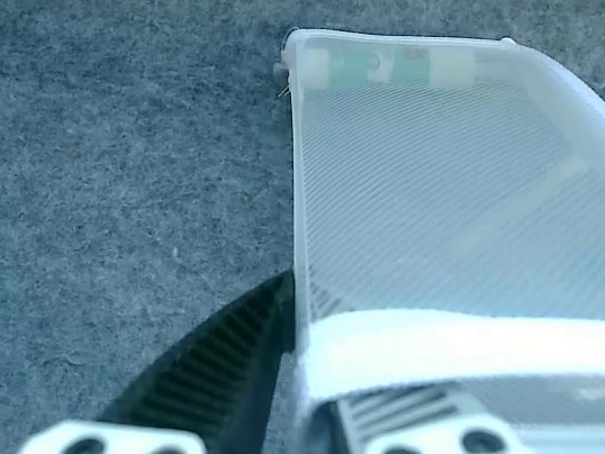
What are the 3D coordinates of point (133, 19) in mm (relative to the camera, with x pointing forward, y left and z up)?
(268, 90, 110)

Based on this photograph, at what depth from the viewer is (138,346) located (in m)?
0.27

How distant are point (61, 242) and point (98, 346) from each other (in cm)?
5.8

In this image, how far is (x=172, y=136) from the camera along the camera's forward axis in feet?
0.89

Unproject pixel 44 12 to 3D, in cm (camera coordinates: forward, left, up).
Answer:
(26.8, 13.6, 11.3)

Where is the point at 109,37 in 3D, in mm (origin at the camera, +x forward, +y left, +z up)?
(269, 102, 100)

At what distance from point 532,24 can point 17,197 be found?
11.36 inches

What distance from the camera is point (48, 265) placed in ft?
0.89

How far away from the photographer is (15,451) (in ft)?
0.90

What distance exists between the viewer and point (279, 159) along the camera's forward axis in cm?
27.2

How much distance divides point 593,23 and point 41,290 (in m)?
0.33

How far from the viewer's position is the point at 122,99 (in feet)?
0.89

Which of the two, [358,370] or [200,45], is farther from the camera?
[200,45]

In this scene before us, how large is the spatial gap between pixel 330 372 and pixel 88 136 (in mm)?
224

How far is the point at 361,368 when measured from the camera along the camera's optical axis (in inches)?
3.81

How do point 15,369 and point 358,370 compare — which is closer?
point 358,370

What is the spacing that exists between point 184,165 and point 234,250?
52mm

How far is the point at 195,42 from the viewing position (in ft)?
0.88

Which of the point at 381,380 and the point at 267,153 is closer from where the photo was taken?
the point at 381,380

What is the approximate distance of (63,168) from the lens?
0.27 m

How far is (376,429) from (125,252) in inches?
8.54
